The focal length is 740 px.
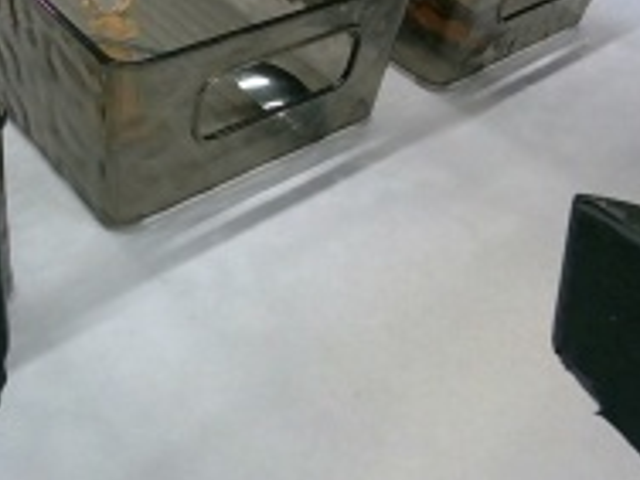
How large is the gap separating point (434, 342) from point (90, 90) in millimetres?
148

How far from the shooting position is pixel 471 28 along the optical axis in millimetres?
366

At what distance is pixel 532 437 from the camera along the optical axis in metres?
0.25

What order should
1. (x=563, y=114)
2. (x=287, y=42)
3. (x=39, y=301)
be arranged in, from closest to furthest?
(x=39, y=301), (x=287, y=42), (x=563, y=114)

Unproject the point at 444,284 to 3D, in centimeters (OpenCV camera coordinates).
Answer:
(4.6, 1.6, 29.2)

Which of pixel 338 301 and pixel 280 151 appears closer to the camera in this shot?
pixel 338 301

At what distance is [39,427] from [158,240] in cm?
8.6

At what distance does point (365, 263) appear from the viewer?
0.953 ft

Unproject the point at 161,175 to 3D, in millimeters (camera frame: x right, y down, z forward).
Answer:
(-59, -24, 269)

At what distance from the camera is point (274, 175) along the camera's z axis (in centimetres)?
31.4

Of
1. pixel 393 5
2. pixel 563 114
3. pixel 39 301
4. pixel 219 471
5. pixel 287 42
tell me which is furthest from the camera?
pixel 563 114

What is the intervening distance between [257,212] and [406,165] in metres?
0.08

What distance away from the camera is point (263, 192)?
30.6 centimetres

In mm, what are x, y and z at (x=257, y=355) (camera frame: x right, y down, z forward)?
(-22, 39, 250)

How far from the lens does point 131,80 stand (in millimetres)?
226

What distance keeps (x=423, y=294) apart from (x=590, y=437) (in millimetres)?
71

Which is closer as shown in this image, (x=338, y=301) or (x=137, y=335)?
(x=137, y=335)

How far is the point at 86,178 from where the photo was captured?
0.27 metres

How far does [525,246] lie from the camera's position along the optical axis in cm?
31.7

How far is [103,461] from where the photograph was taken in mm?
213

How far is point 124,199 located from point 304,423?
102 millimetres

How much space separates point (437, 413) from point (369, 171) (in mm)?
119
